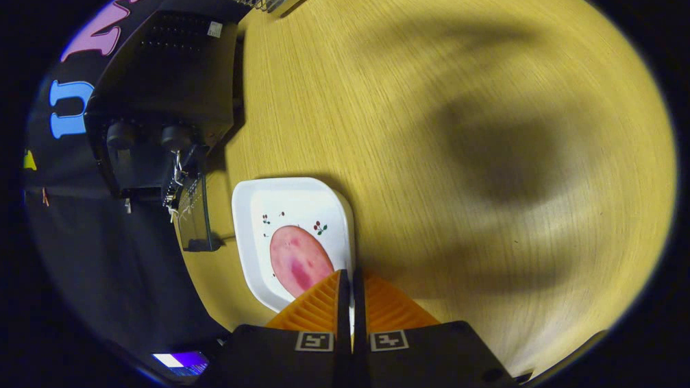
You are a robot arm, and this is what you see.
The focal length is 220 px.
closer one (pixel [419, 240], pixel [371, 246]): pixel [419, 240]
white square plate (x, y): [252, 214]
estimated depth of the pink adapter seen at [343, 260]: not in frame
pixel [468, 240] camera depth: 11.7 cm
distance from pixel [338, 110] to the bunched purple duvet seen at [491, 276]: not in view
